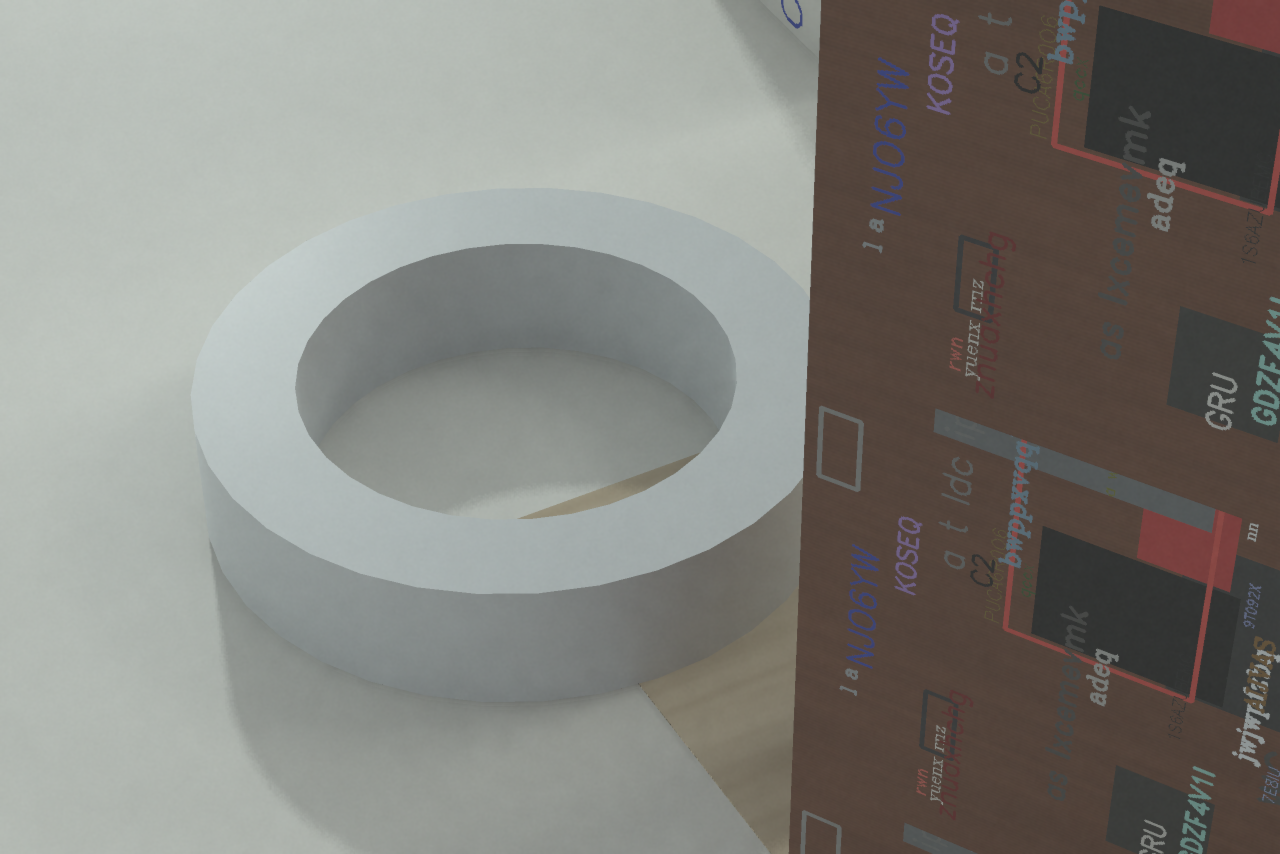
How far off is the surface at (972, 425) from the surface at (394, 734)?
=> 13.8 cm
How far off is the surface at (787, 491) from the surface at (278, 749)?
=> 9.2 cm
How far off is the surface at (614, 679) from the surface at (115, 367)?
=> 12.7 cm
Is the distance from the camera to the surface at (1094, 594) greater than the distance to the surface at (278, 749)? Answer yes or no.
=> no
